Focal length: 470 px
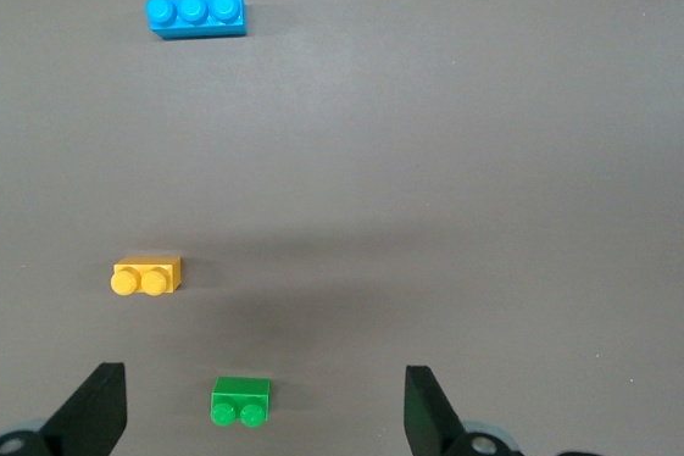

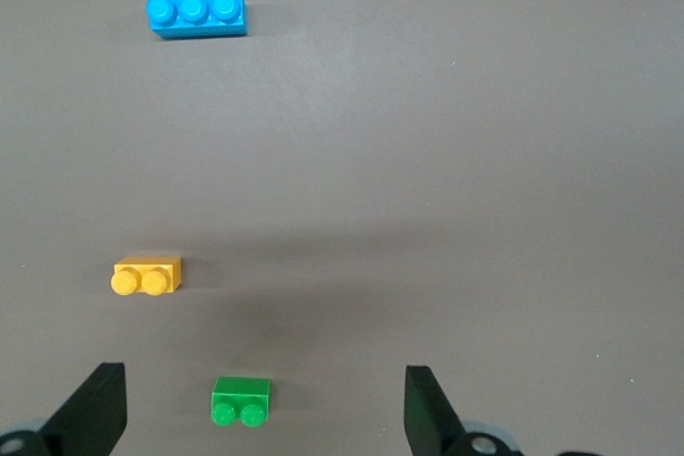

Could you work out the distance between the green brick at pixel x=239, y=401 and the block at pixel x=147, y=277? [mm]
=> 172 mm.
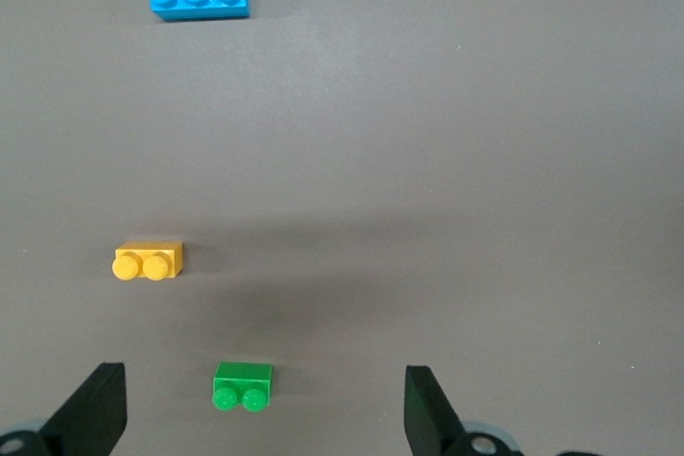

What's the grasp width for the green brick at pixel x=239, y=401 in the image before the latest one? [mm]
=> 65 mm.
